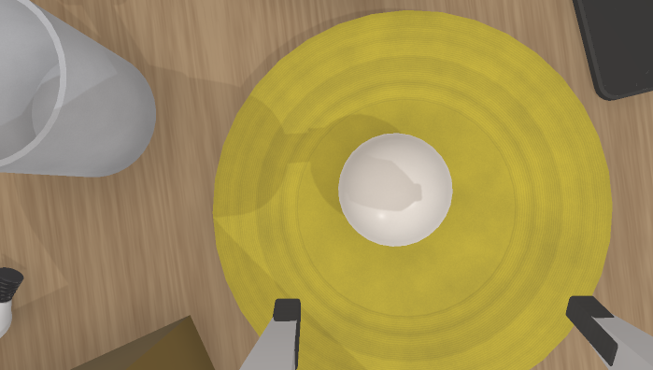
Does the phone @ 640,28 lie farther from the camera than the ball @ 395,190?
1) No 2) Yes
2
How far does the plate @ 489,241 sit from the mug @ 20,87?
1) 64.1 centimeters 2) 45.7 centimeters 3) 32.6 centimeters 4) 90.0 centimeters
3
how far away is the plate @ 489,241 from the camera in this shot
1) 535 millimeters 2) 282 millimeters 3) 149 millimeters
2
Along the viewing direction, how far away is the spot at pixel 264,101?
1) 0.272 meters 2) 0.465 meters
1
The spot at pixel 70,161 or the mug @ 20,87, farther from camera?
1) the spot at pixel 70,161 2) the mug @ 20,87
2
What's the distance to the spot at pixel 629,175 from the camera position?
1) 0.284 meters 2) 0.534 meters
1
